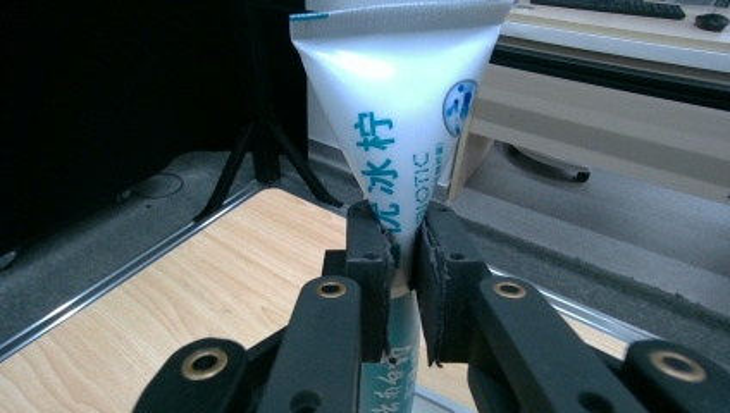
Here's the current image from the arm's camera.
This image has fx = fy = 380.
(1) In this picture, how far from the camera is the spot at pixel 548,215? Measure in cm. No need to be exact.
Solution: 153
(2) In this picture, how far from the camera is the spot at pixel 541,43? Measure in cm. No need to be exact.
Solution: 97
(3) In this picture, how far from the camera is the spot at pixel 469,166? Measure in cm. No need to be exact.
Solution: 166
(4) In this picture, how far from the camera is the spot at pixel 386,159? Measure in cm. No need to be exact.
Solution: 8
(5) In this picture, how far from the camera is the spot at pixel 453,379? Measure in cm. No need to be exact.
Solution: 36
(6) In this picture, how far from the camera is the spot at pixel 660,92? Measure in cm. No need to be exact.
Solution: 79
